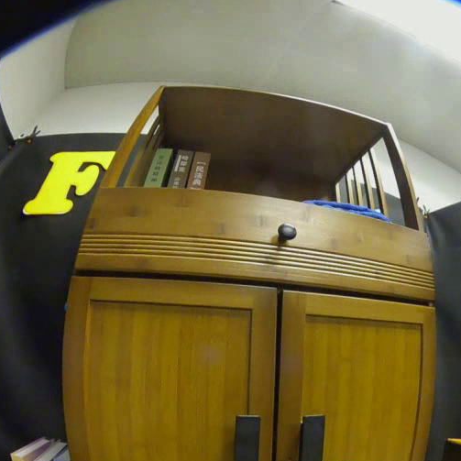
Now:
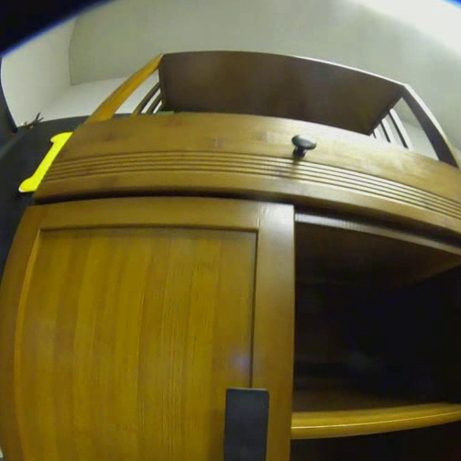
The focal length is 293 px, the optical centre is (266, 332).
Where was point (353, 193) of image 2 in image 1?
[321, 273]
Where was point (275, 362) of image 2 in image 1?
[263, 397]
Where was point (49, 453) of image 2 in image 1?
[111, 460]
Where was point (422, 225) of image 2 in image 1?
[373, 292]
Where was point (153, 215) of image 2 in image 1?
[179, 297]
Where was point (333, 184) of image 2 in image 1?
[307, 267]
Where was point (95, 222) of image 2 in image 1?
[136, 299]
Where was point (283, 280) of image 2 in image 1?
[269, 346]
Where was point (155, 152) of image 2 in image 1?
[173, 236]
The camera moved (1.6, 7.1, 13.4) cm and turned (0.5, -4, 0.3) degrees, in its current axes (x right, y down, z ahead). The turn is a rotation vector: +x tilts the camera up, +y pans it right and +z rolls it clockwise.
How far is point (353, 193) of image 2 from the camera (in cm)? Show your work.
In image 1: (321, 273)
Lens distortion: too large to triangulate
Depth ~ 25.8 cm
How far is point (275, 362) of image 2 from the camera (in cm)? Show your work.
In image 1: (263, 397)
Lens distortion: too large to triangulate
Depth ~ 23.0 cm
